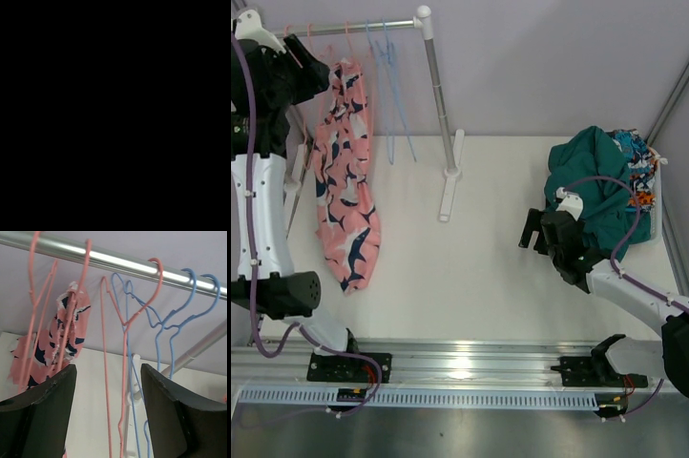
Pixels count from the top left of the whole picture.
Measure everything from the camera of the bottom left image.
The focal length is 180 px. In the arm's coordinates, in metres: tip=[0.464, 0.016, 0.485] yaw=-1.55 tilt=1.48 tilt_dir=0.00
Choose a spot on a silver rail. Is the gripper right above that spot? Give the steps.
Silver rail: pixel (123, 261)
Where the gripper would land: (56, 442)
Gap right in the image ≈ 0.005 m
Gap up in the image ≈ 0.101 m
Image right, in the arm's axes = (cos(yaw), sin(yaw)) = (cos(-1.55), sin(-1.55)) = (0.021, -1.000)
Image up, in the arm's axes = (-sin(yaw), cos(yaw)) = (1.000, 0.021)
Move = gap right · image right + gap up · image up = 0.005 · (0.021, -1.000) + 0.101 · (1.000, 0.021) = (0.101, -0.003) m
Goal = tip + move = (0.464, 0.016) + (0.101, -0.003) = (0.565, 0.013) m
Distance to move = √(0.101² + (-0.003)²) = 0.101 m
Lined up (within 0.02 m)? 0.101 ≥ 0.02, so no
